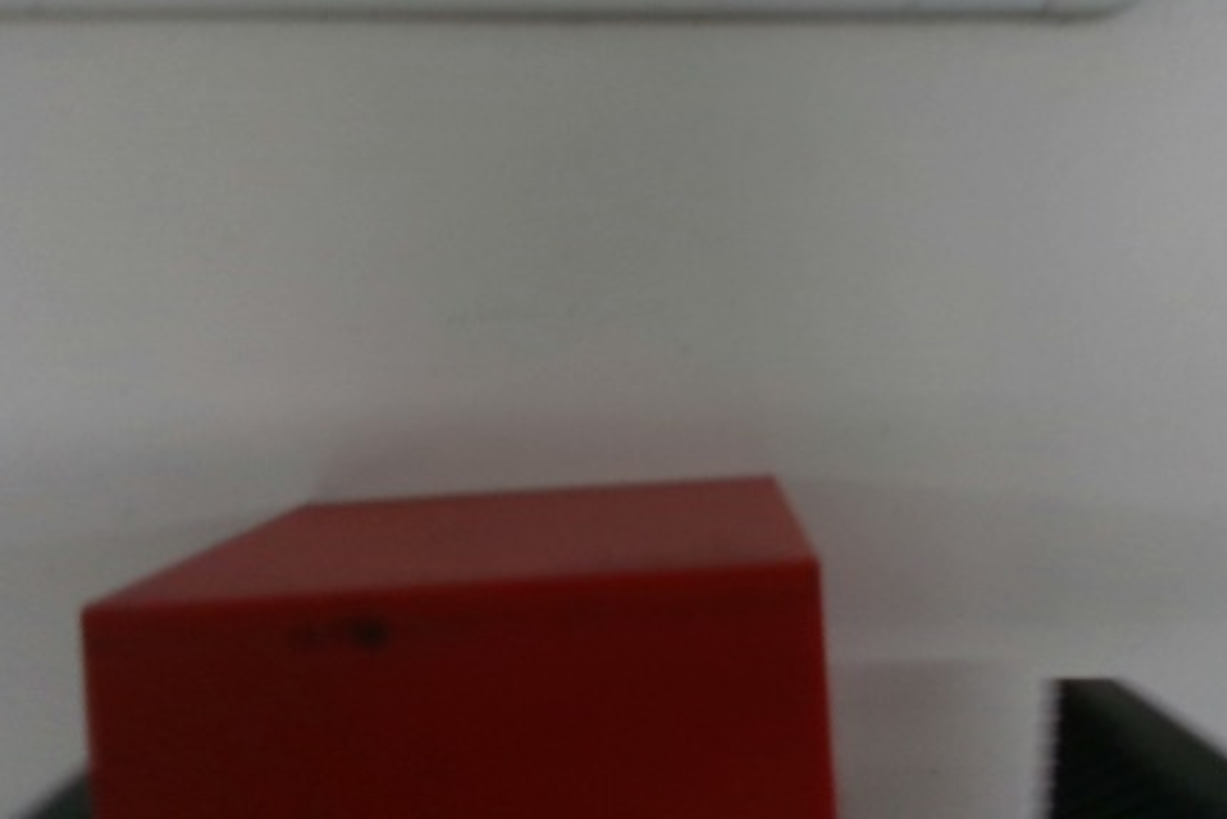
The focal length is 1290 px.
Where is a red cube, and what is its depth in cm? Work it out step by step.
Location: (463, 654)
Edge pixels: (84, 647), (823, 647)
Span in the image = 823 - 84 = 739 px
Physical span: about 5.8 cm
Distance from the camera = focal length * physical span / span in the image = 1290 * 5.8 / 739 = 10.1 cm
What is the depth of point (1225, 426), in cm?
14.5
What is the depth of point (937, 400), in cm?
14.7
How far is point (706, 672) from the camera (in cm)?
10.3
